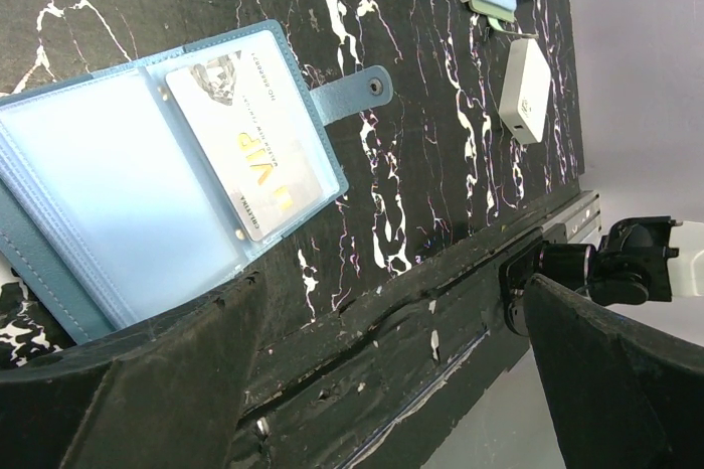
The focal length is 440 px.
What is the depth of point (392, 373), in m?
0.323
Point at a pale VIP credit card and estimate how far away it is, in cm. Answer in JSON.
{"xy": [234, 94], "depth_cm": 21.0}
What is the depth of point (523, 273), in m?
0.491
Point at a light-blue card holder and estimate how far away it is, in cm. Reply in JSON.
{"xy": [111, 222], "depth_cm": 16.7}
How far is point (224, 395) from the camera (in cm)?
11.6
